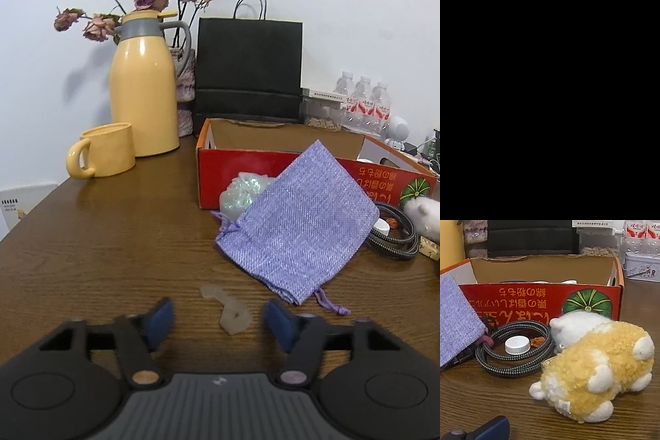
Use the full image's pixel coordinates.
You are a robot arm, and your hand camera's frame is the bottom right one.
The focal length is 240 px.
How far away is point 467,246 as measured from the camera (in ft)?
2.23

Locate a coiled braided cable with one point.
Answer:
[515, 371]

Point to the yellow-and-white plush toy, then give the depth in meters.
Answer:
[597, 369], 0.157 meters

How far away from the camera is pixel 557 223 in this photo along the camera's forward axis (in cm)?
59.3

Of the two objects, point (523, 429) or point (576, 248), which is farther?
point (576, 248)

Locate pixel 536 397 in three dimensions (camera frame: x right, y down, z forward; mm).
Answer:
(-11, 52, 182)

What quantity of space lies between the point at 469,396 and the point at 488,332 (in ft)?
0.31

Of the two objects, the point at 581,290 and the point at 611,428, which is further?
the point at 581,290

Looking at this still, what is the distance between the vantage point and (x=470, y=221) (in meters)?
0.64

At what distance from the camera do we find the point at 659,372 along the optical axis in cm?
23.0

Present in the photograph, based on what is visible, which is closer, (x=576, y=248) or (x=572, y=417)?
(x=572, y=417)

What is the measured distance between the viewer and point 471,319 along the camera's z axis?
0.851 ft

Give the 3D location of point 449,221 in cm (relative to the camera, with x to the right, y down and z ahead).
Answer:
(-26.2, -27.9, 52.9)

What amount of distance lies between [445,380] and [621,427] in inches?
7.16

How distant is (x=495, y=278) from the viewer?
20.85 inches

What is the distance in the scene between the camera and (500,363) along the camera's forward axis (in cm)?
25.6

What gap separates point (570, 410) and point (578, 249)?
54.0 cm

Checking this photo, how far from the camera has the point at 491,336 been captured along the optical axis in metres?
0.28

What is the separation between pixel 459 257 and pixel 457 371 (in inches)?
17.31
